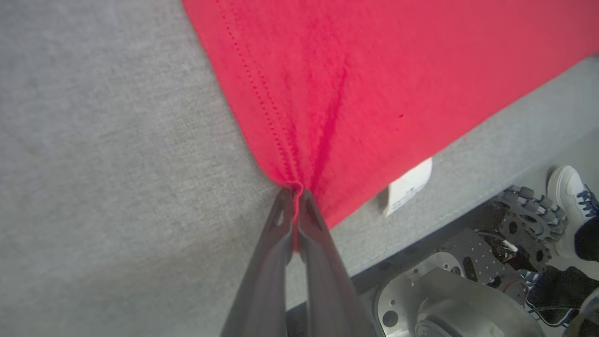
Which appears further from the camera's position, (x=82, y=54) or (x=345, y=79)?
(x=345, y=79)

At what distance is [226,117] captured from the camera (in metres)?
0.09

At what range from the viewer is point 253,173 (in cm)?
9.7

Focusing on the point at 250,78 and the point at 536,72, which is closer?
the point at 250,78

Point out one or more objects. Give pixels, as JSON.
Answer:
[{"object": "white care label", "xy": [408, 186]}]

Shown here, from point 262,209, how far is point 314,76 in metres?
0.06

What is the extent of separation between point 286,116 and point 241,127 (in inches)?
0.81

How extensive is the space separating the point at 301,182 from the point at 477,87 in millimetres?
135

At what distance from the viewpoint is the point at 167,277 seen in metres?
0.09

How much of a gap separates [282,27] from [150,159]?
75 mm

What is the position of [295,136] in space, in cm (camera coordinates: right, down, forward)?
(-0.2, -1.9, 10.3)

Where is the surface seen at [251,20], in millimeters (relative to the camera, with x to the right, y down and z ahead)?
(-19, -64, 91)

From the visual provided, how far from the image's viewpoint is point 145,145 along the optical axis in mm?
81

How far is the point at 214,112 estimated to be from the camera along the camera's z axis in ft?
0.29

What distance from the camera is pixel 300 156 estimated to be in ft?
0.34

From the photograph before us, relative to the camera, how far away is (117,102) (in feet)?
0.25

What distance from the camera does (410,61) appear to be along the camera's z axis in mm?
120

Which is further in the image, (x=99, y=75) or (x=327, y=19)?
(x=327, y=19)
